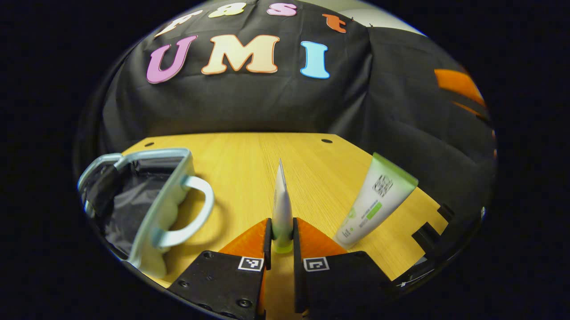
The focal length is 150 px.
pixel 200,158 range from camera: 37.3 centimetres.
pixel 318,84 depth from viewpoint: 60.2 centimetres.
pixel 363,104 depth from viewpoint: 71.5 centimetres.
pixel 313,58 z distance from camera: 51.0 centimetres.
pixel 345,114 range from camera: 74.2 centimetres.
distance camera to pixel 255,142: 54.1 centimetres.
